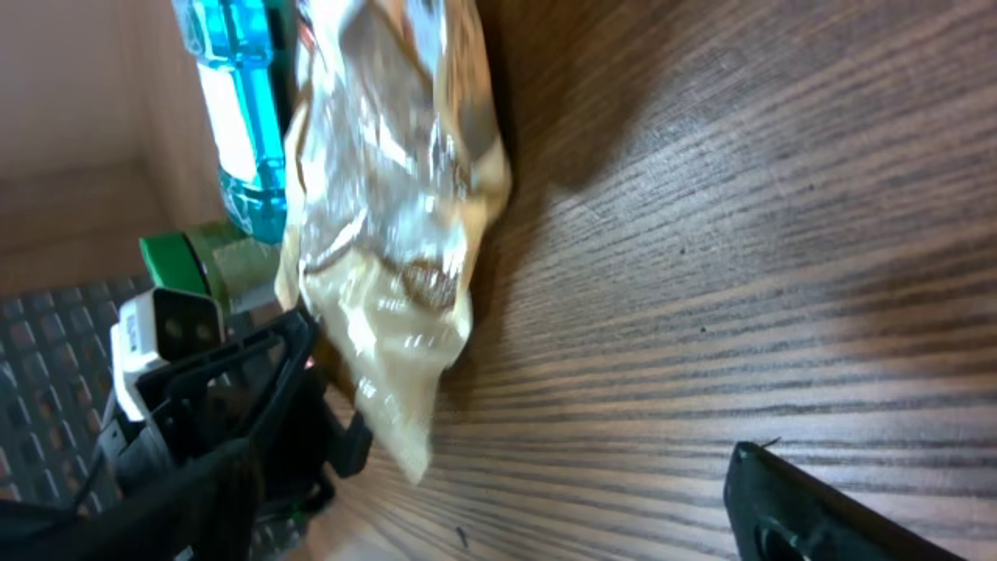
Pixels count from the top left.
### Reading the picture like a line of English text, which of the plastic packet @ (399, 179) or the blue mouthwash bottle @ (234, 30) would you reach last?
the plastic packet

### If you stuck a marker halfway between the plastic packet @ (399, 179) and the blue mouthwash bottle @ (234, 30), which side of the marker would the plastic packet @ (399, 179) be on, left or right?
right

